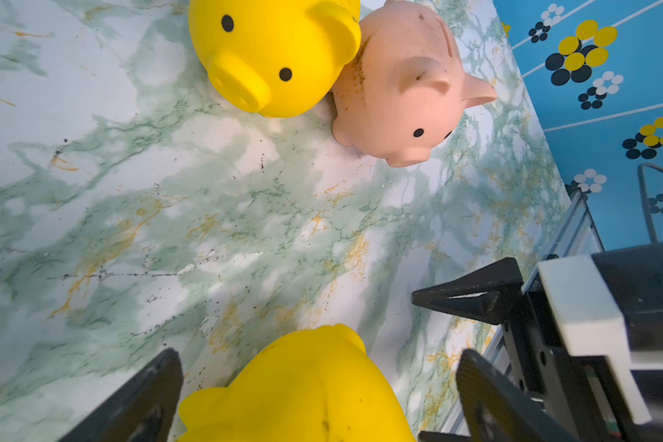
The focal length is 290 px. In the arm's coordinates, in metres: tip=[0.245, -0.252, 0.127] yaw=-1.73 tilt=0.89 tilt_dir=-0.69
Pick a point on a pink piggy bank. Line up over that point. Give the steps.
Pink piggy bank: pixel (403, 89)
Where the gripper would land: (222, 326)
Error right in the image ~ 0.085 m
Error up in the image ~ 0.143 m
Image right, in the arm's axes = (cos(yaw), sin(yaw)) = (cos(-1.73), sin(-1.73)) = (-0.159, -0.987)
Image up, in the arm's axes = (-sin(yaw), cos(yaw)) = (0.987, -0.159)
Move = error right * image right + error up * image up = 0.085 * (-0.159, -0.987) + 0.143 * (0.987, -0.159) = (0.128, -0.107) m
Goal = tip + move = (0.245, -0.252) + (0.128, -0.107) = (0.373, -0.359) m
Length of the move = sqrt(0.128**2 + (-0.107)**2) = 0.167 m
Lined up before moving (within 0.02 m)? 0.167 >= 0.02, so no
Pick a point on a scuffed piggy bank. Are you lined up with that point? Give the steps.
Scuffed piggy bank: pixel (272, 14)
Where the gripper would land: (222, 326)
Error right in the image ~ -0.012 m (measured in the arm's xy plane; from this camera angle, the point appears right of the landing spot)
Error up in the image ~ 0.148 m
Image right, in the arm's axes = (cos(yaw), sin(yaw)) = (cos(-1.73), sin(-1.73)) = (-0.159, -0.987)
Image up, in the arm's axes = (-sin(yaw), cos(yaw)) = (0.987, -0.159)
Move = error right * image right + error up * image up = -0.012 * (-0.159, -0.987) + 0.148 * (0.987, -0.159) = (0.148, -0.012) m
Goal = tip + move = (0.245, -0.252) + (0.148, -0.012) = (0.393, -0.264) m
Length of the move = sqrt(0.148**2 + (-0.012)**2) = 0.148 m
Lined up (within 0.02 m)? 0.148 >= 0.02, so no
